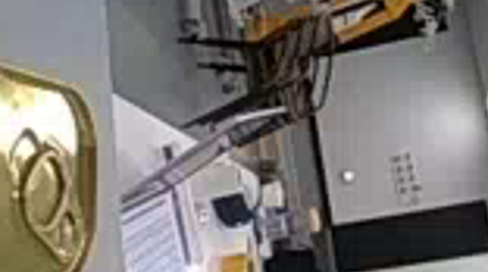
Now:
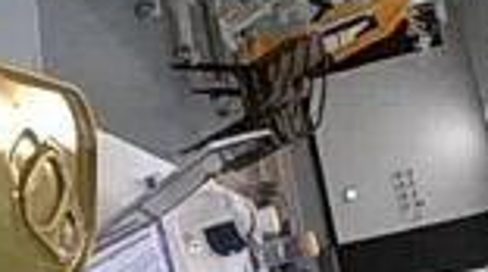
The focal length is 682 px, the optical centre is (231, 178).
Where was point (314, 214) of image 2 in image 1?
[311, 193]
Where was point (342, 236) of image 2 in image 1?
[337, 217]
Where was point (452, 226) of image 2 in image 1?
[447, 213]
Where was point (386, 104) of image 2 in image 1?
[389, 88]
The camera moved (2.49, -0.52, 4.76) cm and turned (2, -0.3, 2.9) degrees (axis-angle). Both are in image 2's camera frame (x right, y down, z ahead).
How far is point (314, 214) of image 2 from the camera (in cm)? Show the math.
In image 1: (311, 193)
Lens distortion: small
Without the rotation = (311, 193) rotated by (-2, 0.3, -2.9) degrees = (316, 213)
Parallax in x = 316 - 314 = 2 px, too small to triangulate
Depth by eye ≈ 740.4 cm
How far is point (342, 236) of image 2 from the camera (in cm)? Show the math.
In image 1: (337, 217)
Lens distortion: small
Without the rotation = (337, 217) rotated by (-2, 0.3, -2.9) degrees = (343, 235)
Parallax in x = 343 - 342 = 1 px, too small to triangulate
Depth by eye ≈ 748.8 cm
